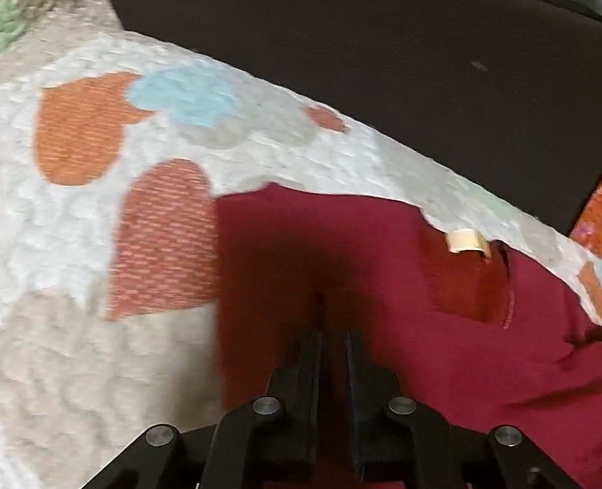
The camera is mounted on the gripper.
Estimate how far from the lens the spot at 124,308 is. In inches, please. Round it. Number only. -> 6
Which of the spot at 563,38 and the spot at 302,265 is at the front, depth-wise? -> spot at 302,265
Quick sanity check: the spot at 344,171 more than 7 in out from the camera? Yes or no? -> Yes.
